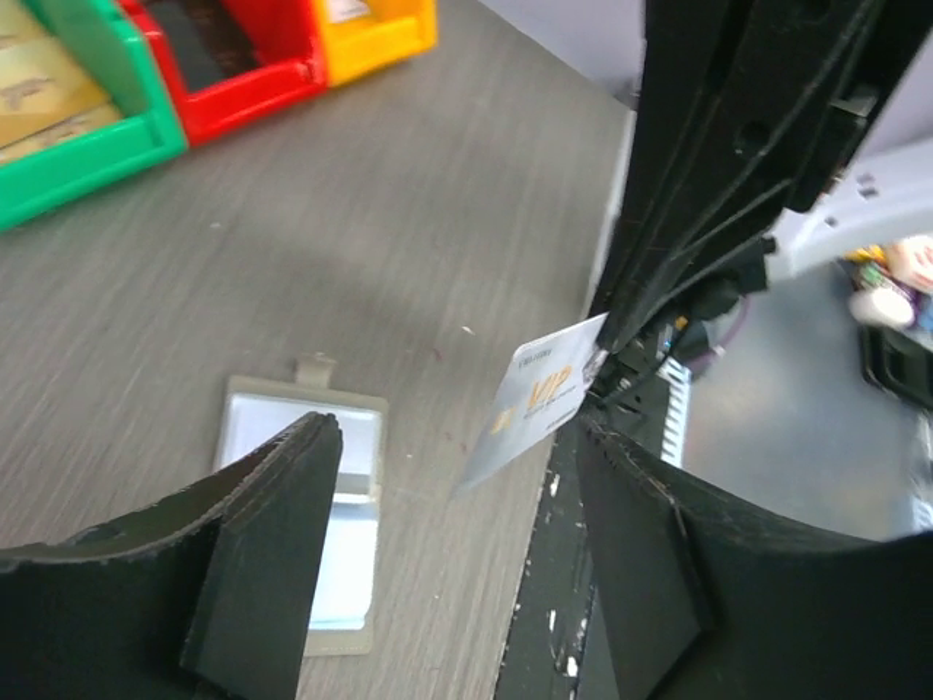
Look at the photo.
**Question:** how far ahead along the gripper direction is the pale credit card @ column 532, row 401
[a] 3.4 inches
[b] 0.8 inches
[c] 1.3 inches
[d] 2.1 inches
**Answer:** b

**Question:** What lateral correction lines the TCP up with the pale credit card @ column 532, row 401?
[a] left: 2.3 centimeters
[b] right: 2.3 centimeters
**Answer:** b

